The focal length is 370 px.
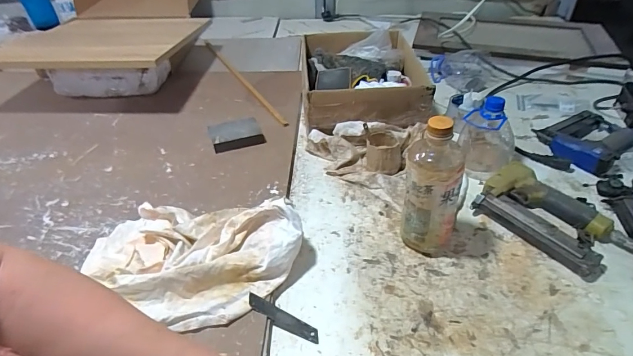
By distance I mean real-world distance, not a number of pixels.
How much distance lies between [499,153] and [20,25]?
1.599 m

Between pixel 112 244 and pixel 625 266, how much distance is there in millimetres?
721

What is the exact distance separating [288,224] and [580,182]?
52.9cm

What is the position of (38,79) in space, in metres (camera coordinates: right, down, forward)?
(-0.779, -0.276, 1.051)

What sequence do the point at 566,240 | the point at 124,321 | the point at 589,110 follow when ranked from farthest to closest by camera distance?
the point at 589,110
the point at 566,240
the point at 124,321

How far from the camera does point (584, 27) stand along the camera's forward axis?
1050 millimetres

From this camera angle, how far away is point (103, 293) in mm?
306

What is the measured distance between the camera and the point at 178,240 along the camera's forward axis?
0.527 meters

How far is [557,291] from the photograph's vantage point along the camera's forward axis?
490mm

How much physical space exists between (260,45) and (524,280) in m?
1.015

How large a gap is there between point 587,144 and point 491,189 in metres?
0.253

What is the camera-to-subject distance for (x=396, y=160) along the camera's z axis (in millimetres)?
656

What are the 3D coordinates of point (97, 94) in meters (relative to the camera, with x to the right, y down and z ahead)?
(-0.536, -0.204, 0.916)

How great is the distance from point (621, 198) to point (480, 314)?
329 millimetres

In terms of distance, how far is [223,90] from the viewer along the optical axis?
0.933 m

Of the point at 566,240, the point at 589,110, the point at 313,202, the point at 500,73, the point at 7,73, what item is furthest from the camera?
the point at 7,73

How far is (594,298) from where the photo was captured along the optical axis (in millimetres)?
482

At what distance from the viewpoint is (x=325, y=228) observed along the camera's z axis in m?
0.587

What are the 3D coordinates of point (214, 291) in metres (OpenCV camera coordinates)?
(-0.130, 0.145, 0.483)

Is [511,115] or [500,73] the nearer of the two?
[511,115]

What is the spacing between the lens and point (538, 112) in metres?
0.844

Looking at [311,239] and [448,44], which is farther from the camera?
[448,44]

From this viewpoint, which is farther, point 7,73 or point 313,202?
point 7,73
